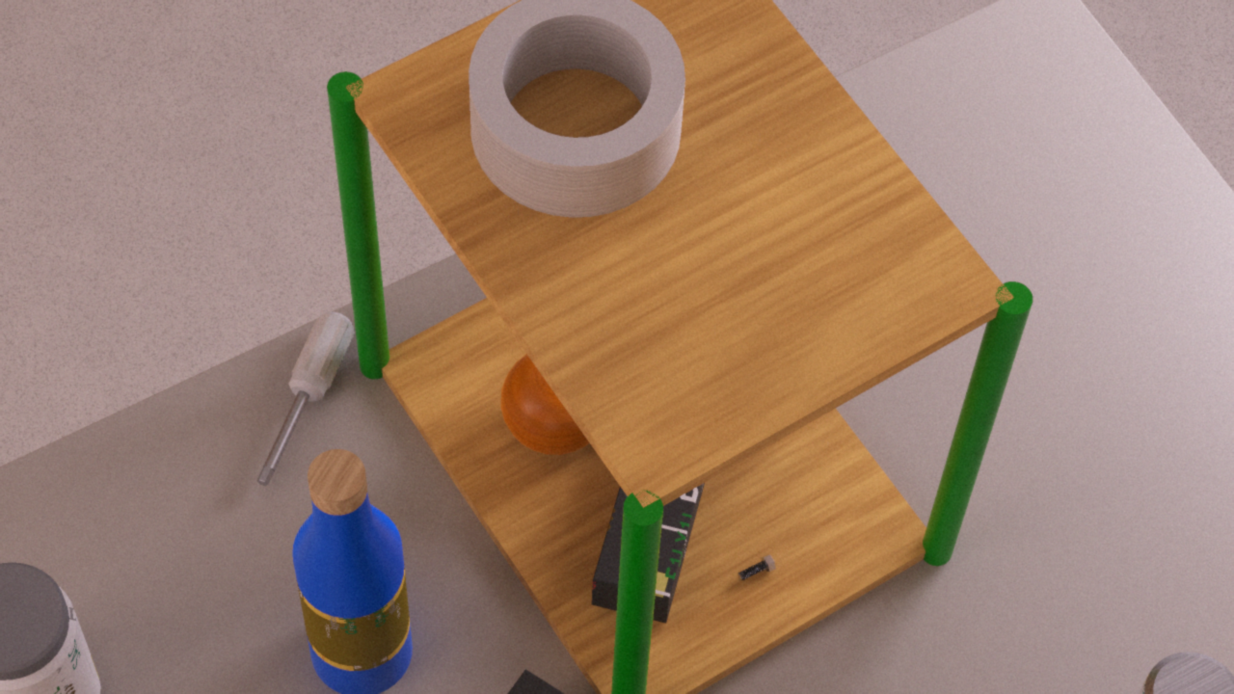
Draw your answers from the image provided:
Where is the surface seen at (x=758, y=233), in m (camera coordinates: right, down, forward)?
(0.073, -0.058, 1.384)

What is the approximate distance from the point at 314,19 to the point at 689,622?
4.988 ft

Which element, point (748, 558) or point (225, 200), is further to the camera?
point (225, 200)

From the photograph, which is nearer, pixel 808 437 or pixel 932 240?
pixel 932 240

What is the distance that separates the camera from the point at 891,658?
160.0 cm

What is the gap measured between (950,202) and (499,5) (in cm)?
131.0

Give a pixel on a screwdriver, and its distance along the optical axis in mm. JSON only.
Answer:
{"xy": [311, 377], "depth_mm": 1656}

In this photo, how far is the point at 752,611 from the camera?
5.249ft

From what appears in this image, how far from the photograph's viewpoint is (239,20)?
2969 millimetres

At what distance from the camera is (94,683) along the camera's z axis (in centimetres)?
155.0

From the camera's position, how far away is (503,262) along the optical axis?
4.498 ft

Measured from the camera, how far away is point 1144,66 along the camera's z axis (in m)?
2.97

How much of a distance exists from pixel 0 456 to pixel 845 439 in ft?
4.23

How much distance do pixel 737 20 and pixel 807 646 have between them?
1.274 feet

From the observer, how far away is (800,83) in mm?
1430

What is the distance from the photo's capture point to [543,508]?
5.346ft

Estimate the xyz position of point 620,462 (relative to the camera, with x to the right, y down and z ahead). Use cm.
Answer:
(0.2, 5.6, 131.7)

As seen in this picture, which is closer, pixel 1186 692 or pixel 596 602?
pixel 1186 692

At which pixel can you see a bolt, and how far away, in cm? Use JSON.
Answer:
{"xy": [758, 568], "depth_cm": 160.6}
